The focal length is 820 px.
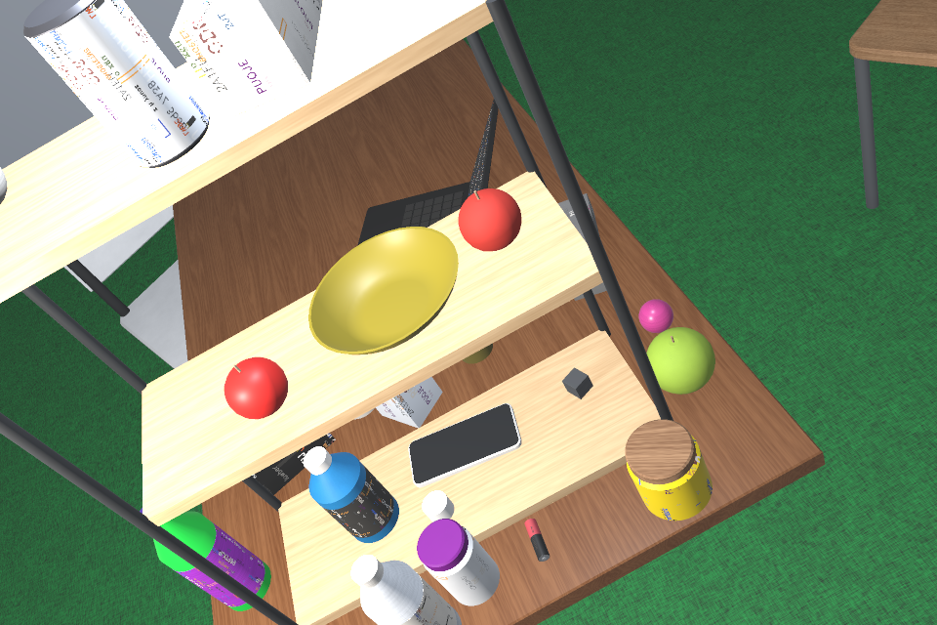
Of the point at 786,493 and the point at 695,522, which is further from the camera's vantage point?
the point at 786,493

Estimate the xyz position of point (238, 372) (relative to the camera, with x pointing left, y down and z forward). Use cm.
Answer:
(22.1, 5.8, 79.2)

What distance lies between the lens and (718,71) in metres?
2.554

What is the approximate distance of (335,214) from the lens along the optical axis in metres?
1.566

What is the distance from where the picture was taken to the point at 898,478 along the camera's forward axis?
1551 millimetres

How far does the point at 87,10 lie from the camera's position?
0.531 meters

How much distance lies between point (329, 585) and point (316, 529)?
0.086 meters

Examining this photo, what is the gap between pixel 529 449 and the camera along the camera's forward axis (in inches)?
40.28

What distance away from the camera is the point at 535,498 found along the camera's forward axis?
3.198 feet

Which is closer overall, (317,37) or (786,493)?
(317,37)

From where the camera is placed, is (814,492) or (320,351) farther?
(814,492)

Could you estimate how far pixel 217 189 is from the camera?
181.5 cm

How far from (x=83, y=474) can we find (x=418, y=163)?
967 mm

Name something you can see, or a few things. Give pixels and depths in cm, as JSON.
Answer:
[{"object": "can", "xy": [119, 76], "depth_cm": 55.8}]

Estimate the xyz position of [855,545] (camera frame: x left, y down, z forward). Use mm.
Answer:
(-706, 425, 1504)

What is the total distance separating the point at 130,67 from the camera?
0.560m

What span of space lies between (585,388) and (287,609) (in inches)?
18.29

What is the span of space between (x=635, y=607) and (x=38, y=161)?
1317 millimetres
